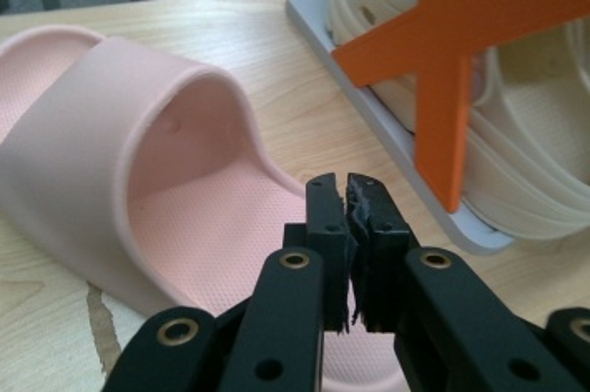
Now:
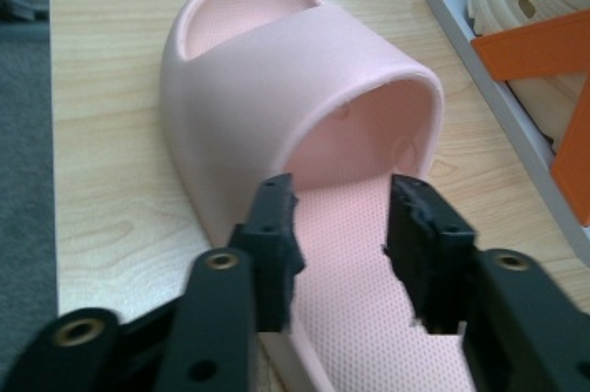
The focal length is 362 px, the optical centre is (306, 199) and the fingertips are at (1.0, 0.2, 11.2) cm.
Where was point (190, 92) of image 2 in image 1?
[10, 177]
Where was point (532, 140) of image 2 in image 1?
[396, 137]
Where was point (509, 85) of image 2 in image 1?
[372, 89]
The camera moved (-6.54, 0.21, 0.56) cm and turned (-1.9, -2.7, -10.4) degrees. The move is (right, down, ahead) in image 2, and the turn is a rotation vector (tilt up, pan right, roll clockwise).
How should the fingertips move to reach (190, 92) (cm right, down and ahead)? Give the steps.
Match in image 1: (10, 177)
Lens distortion: small
Without the rotation = (10, 177) rotated by (1.9, 2.7, 10.4) degrees = (46, 116)
Shift in x = 46 − 190 = -144 px
Pixels from centre = 46 − 306 = -260 px
Depth = (focal length × move right − pixels from centre × move ahead) / shift = (362 × (-6.54) − (-260) × 0.56) / (-144) = (-2367.48 − (-145.6)) / (-144) = -2221.88 / (-144) = 15.4 cm
Right of the camera = (x − centre x) × depth / focal length = (190 − 306) × 15.4 / 362 = -4.9 cm
Down from the camera = (y − centre y) × depth / focal length = (92 − 199) × 15.4 / 362 = -4.6 cm
Offset = (right, down, depth) − fingertips = (-4.9, -4.6, 15.4) − (1.0, 0.2, 11.2) = (-5.9, -4.8, 4.2) cm
Between the fingers? no
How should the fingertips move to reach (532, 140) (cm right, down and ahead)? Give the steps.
Match in image 1: (396, 137)
Lens distortion: small
Without the rotation = (396, 137) rotated by (1.9, 2.7, 10.4) degrees = (426, 143)
Shift in x = 426 − 532 = -106 px
Pixels from centre = 426 − 306 = 120 px
Depth = (focal length × move right − pixels from centre × move ahead) / shift = (362 × (-6.54) − 120 × 0.56) / (-106) = (-2367.48 − 67.2) / (-106) = -2434.68 / (-106) = 23.0 cm
Right of the camera = (x − centre x) × depth / focal length = (532 − 306) × 23.0 / 362 = 14.4 cm
Down from the camera = (y − centre y) × depth / focal length = (140 − 199) × 23.0 / 362 = -3.7 cm
Offset = (right, down, depth) − fingertips = (14.4, -3.7, 23.0) − (1.0, 0.2, 11.2) = (13.4, -3.9, 11.8) cm
Between the fingers? no
